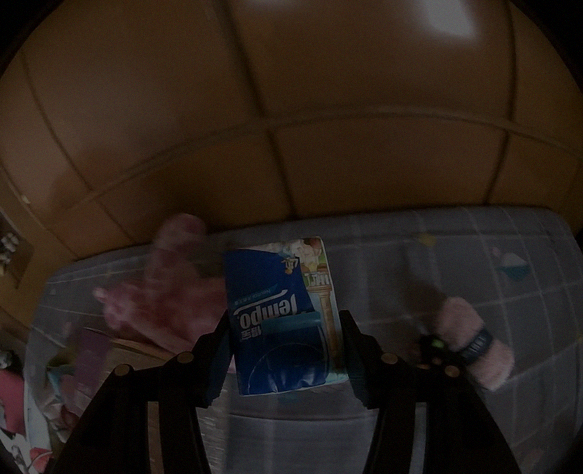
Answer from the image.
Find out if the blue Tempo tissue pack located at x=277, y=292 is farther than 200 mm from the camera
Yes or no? No
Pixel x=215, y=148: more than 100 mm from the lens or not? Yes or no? Yes
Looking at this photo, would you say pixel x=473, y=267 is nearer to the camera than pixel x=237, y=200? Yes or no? Yes
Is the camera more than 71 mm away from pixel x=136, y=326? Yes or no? Yes
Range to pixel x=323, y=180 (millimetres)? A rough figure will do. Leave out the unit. 315
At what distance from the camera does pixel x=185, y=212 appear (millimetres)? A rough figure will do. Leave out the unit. 374
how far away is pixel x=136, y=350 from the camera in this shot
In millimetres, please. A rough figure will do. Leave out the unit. 156
